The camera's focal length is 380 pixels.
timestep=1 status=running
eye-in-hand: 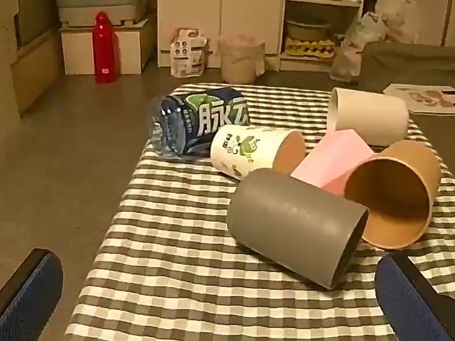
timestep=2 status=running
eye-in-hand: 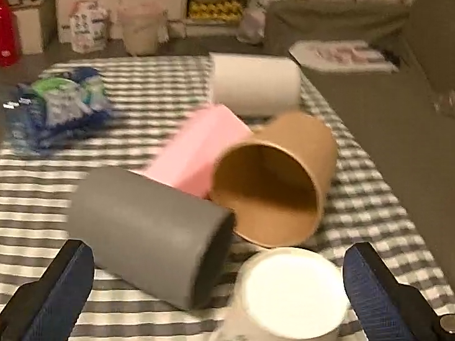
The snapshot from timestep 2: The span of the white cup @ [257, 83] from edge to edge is 7 centimeters.
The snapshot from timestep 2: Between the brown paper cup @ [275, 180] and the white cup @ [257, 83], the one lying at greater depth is the white cup.
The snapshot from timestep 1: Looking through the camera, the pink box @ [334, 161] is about 35 centimeters away.
